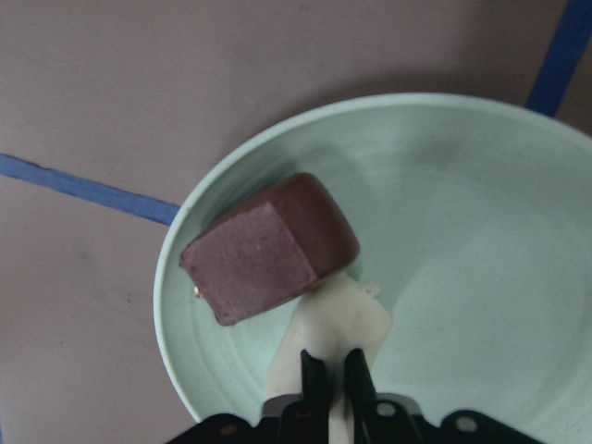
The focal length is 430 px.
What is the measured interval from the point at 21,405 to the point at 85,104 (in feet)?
0.670

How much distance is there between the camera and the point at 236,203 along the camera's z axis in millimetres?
165

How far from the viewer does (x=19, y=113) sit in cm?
18.1

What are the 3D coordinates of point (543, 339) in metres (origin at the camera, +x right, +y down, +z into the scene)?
(0.097, 0.047, 0.169)

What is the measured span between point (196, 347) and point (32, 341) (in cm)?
11.3

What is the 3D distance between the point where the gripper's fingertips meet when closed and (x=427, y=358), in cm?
4.9

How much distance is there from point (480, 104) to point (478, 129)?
0.50 inches

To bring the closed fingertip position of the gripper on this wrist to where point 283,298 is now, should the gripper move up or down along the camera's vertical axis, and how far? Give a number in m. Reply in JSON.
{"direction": "up", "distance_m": 0.034}

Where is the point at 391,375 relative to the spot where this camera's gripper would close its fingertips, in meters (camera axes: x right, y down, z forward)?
(0.029, 0.010, 0.031)

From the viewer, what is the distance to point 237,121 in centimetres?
16.3

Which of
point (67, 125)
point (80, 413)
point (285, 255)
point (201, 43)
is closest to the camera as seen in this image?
point (285, 255)

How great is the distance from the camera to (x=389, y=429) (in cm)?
10.5

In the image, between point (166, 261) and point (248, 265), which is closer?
point (248, 265)

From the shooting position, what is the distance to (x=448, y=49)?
0.139 m

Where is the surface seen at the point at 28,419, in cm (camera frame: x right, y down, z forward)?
(-17.1, 12.5, 26.8)

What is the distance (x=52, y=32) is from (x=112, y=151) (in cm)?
4.9

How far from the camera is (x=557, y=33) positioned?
13.1 centimetres

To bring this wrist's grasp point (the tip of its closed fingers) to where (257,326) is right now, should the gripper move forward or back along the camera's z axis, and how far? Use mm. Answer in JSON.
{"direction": "forward", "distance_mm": 34}

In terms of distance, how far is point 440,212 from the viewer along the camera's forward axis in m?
0.158

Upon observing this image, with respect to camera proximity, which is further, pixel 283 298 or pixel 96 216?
pixel 96 216

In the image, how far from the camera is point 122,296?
0.691 ft

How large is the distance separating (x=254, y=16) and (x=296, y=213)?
0.238 ft

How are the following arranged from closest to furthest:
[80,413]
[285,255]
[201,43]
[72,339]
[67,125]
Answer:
1. [285,255]
2. [201,43]
3. [67,125]
4. [72,339]
5. [80,413]

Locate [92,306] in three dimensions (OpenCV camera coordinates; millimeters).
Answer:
(-105, 43, 217)

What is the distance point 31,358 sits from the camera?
9.60 inches

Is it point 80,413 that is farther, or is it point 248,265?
point 80,413

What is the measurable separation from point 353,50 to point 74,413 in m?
0.258
